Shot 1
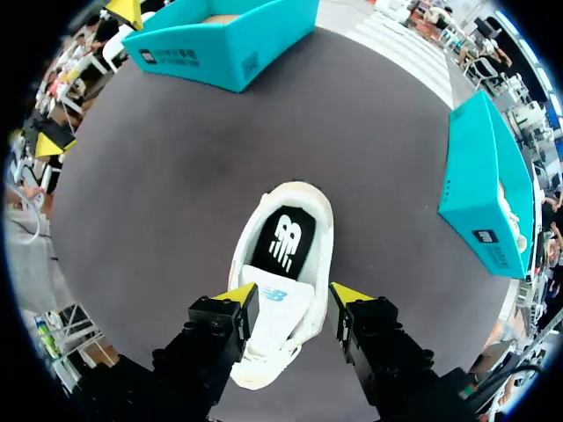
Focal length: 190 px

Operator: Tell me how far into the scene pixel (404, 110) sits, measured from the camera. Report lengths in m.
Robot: 0.283
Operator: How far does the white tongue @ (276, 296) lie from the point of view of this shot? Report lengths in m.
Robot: 0.146
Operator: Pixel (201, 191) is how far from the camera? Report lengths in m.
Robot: 0.244
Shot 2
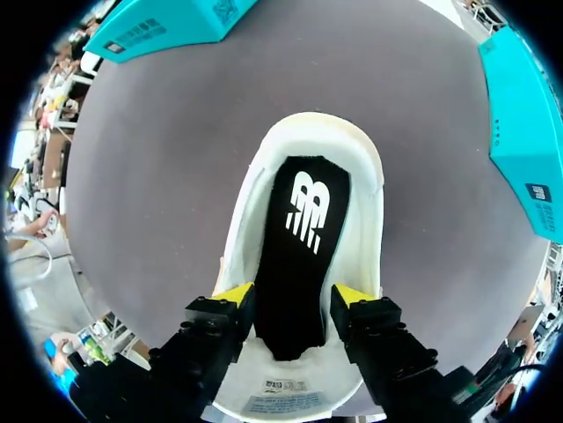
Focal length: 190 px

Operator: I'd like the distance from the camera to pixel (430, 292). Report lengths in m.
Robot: 0.182
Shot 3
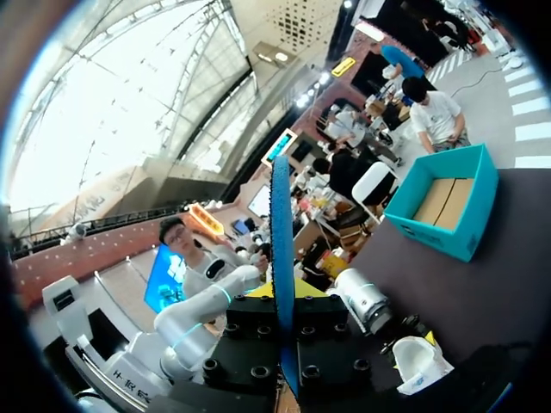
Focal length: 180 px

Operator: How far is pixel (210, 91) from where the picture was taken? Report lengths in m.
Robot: 4.201
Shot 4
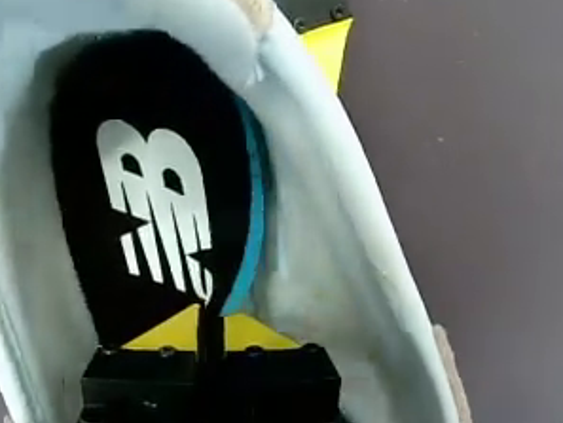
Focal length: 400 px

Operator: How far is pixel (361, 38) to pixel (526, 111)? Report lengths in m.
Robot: 0.089
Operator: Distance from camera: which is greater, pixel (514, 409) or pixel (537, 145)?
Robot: pixel (514, 409)
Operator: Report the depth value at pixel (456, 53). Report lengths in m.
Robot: 0.150
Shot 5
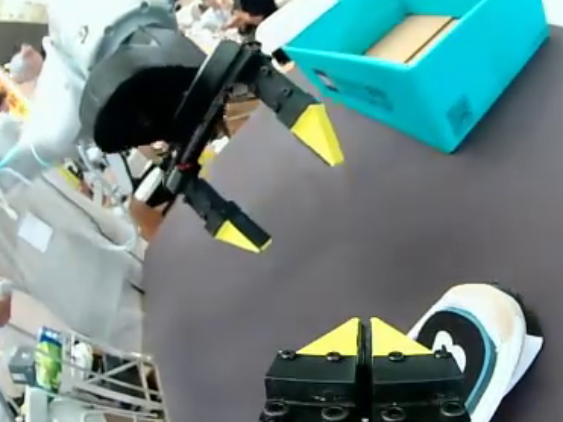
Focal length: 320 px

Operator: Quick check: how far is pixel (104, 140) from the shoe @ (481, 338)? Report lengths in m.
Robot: 0.263
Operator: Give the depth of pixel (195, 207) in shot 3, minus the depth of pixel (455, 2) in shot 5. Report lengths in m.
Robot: 4.532
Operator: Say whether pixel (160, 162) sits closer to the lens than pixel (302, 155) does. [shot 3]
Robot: yep
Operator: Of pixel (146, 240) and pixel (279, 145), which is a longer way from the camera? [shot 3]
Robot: pixel (279, 145)
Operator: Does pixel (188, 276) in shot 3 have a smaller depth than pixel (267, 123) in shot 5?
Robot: nope
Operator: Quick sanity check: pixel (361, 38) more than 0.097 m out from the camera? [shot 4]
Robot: yep
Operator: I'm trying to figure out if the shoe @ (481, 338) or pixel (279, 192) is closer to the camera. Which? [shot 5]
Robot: shoe @ (481, 338)
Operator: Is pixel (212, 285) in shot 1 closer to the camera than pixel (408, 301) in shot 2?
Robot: nope
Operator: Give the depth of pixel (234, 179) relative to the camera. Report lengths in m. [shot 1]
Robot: 0.249
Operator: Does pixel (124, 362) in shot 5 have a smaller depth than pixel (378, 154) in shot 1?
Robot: nope
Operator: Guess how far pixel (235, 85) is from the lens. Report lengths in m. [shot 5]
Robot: 0.207
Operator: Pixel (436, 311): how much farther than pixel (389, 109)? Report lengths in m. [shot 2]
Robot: 0.031
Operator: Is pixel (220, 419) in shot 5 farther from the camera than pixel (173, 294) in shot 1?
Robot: yep
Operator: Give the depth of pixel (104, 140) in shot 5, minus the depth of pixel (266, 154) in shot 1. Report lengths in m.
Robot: -0.080
